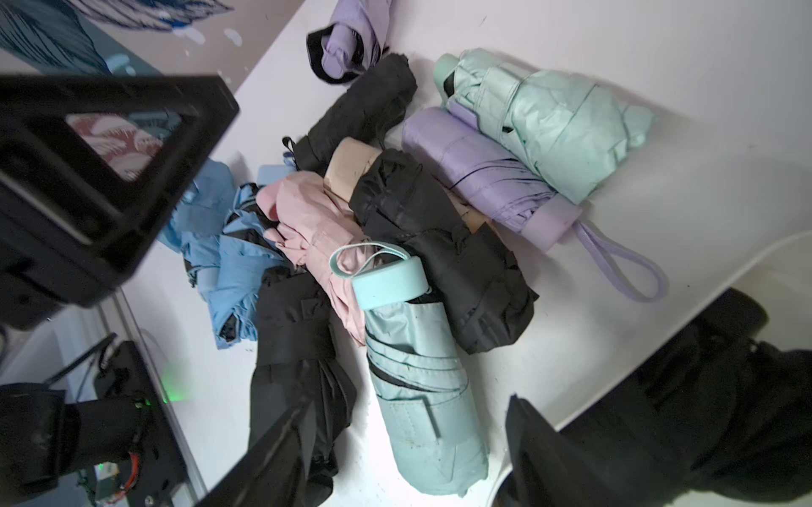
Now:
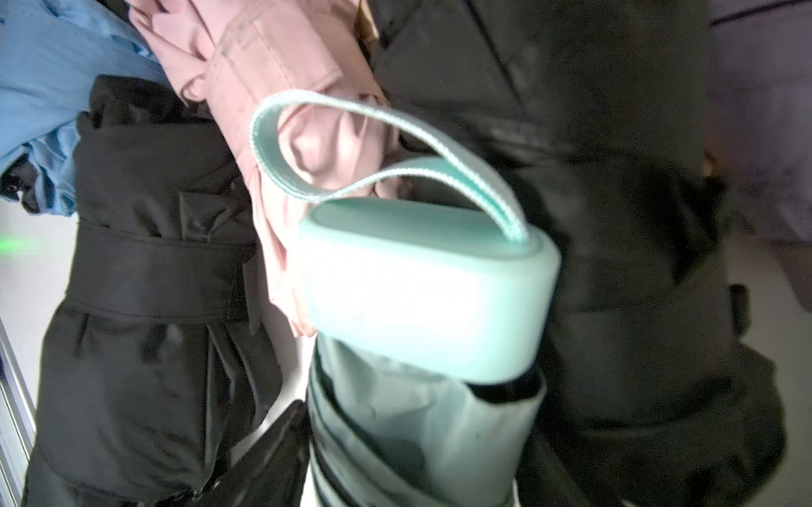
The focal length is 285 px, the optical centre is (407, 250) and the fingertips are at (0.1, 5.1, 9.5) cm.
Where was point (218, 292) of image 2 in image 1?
[320, 342]
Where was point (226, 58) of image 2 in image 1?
[314, 245]
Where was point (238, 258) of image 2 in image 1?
[326, 326]
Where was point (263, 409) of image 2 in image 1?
[350, 406]
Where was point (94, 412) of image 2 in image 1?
[280, 406]
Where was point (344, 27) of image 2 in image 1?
[350, 220]
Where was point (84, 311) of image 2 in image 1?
[268, 364]
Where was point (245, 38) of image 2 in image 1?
[320, 237]
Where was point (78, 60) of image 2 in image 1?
[249, 268]
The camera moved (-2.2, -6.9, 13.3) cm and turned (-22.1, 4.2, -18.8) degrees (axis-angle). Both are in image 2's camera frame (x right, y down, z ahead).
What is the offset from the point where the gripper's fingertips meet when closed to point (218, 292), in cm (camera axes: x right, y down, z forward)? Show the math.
Same point in image 1: (320, 342)
Lens distortion: small, but non-square pixels can throw off triangulation
Estimated depth ≈ 11.6 cm
Right of the camera = (x − centre x) × depth / focal length = (218 − 407) × 11.6 / 285 = -7.7 cm
Down from the camera = (y − centre y) × depth / focal length = (292 − 250) × 11.6 / 285 = 1.7 cm
From the fingertips = (right, down, depth) − fingertips = (-7.7, 1.7, 11.6) − (0.1, 5.1, 9.5) = (-7.8, -3.4, 2.1) cm
If I closed now, would that point be between the fingertips? no
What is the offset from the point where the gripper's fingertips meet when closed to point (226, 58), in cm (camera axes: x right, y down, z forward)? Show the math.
Same point in image 1: (314, 245)
Lens distortion: small
With the camera's turn undone = (314, 245) rotated by (22.1, -4.2, 18.8) degrees = (306, 89)
Disparity in x = 306 − 226 = 80 px
Pixels from centre = 306 − 407 = -101 px
Depth = (focal length × move right − pixels from centre × move ahead) / disparity = (285 × (-2.2) − (-101) × 13.3) / 80 = (-627 − (-1343.3)) / 80 = 716.3 / 80 = 9.0 cm
Right of the camera ≈ -5.8 cm
Down from the camera ≈ -5.7 cm
From the fingertips = (right, down, depth) − fingertips = (-5.8, -5.7, 9.0) − (0.1, 5.1, 9.5) = (-5.9, -10.8, -0.5) cm
If I closed now, would that point be between the fingertips? no
